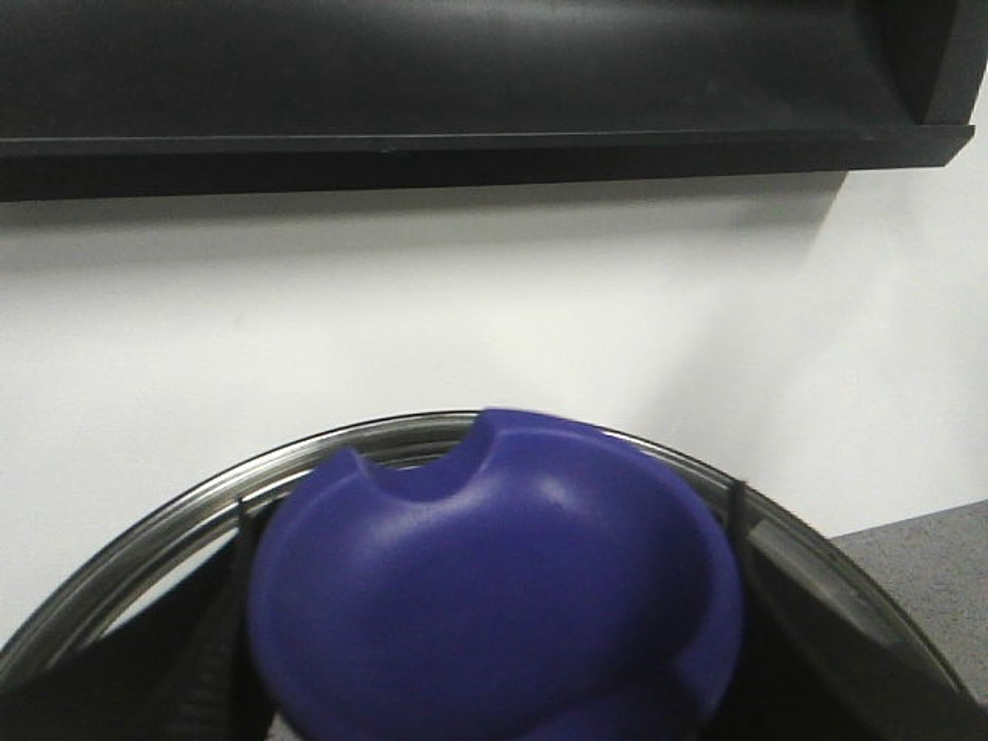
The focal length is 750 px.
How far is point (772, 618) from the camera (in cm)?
7.4
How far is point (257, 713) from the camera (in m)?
0.077
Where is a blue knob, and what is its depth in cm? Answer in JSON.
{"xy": [533, 585], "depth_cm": 8.8}
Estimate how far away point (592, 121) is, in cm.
35.7
